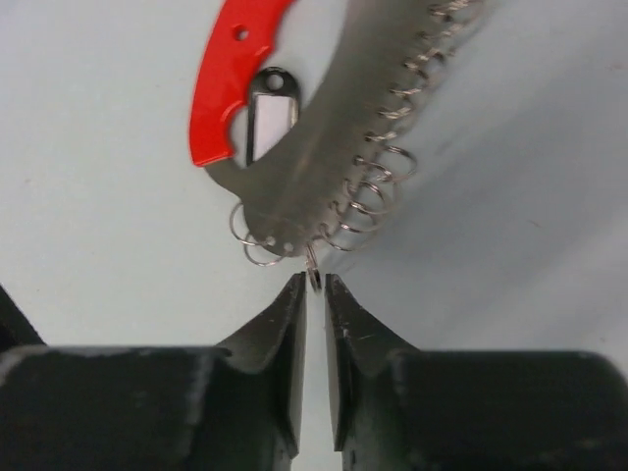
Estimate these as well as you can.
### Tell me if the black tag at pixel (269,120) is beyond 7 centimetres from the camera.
Yes

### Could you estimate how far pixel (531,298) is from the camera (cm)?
About 15.2 centimetres

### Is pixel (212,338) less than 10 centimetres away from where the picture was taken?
No

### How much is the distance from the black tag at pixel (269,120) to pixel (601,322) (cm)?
About 15.7 centimetres

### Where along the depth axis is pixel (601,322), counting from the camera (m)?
About 0.147 metres

